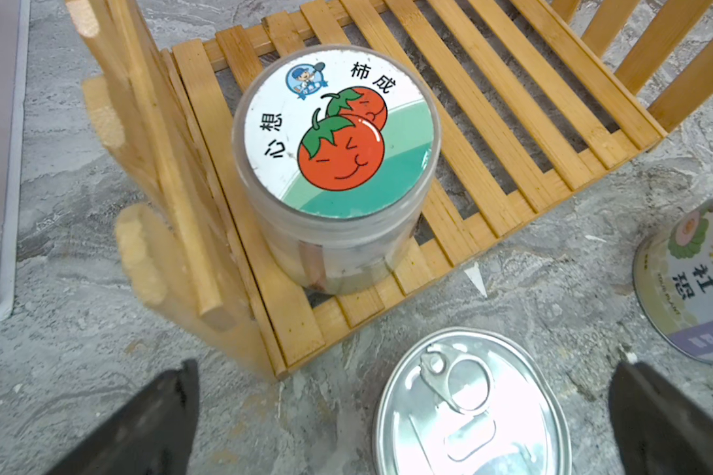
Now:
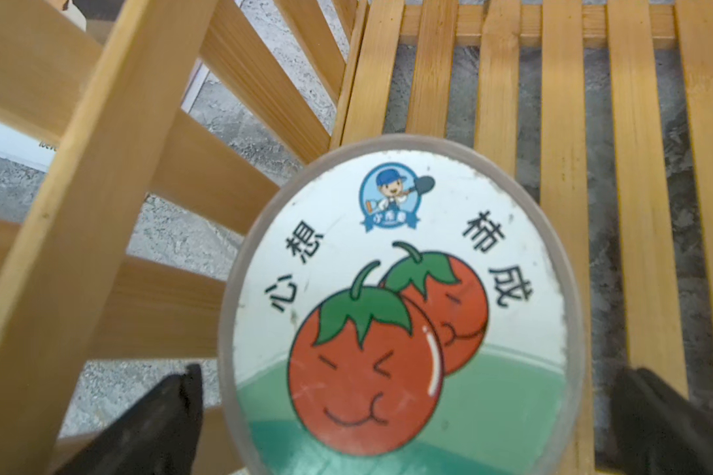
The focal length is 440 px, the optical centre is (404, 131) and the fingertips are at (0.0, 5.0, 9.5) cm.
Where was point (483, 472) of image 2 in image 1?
[417, 150]
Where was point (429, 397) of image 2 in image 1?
[379, 142]
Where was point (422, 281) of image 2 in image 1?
[346, 104]
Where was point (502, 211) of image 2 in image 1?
[363, 59]
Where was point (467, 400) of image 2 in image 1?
[394, 133]
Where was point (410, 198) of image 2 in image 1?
[316, 75]
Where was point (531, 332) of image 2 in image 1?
[404, 94]
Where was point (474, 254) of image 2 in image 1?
[362, 81]
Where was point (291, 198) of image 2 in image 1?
[248, 107]
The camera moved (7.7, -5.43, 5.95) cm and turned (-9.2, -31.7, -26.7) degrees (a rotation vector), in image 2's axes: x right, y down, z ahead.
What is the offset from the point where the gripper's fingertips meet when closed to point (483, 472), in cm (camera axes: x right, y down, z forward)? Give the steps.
Match in image 1: (417, 150)
Lens distortion: small
Corrected for the turn = (417, 150) rotated by (9.2, 31.7, 26.7) degrees = (690, 146)
Shift in y = 146 − 472 = -326 px
Pixels from centre = 146 − 131 = 15 px
Depth = (focal length × move down − pixels from centre × move ahead) ÷ shift = (440 × (-5.43) − 15 × 5.95) ÷ (-326) = (-2389.2 − 89.25) ÷ (-326) = -2478.45 ÷ (-326) = 7.6 cm
Right of the camera ≈ 1.4 cm
Down from the camera ≈ 5.5 cm
From the fingertips = (right, down, depth) − fingertips = (1.4, 5.5, 7.6) − (0.0, 5.0, 9.5) = (1.4, 0.5, -1.9) cm
Between the fingers? yes
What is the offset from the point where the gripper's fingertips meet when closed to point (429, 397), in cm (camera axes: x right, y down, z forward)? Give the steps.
Match in image 1: (379, 142)
Lens distortion: small
Corrected for the turn = (379, 142) rotated by (9.2, 31.7, 26.7) degrees = (649, 117)
Shift in y = 117 − 397 = -280 px
Pixels from centre = 117 − 131 = -14 px
Depth = (focal length × move down − pixels from centre × move ahead) ÷ shift = (440 × (-5.43) − (-14) × 5.95) ÷ (-280) = (-2389.2 − (-83.3)) ÷ (-280) = -2305.9 ÷ (-280) = 8.2 cm
Right of the camera ≈ 0.5 cm
Down from the camera ≈ 4.7 cm
From the fingertips = (right, down, depth) − fingertips = (0.5, 4.7, 8.2) − (0.0, 5.0, 9.5) = (0.5, -0.3, -1.3) cm
Between the fingers? yes
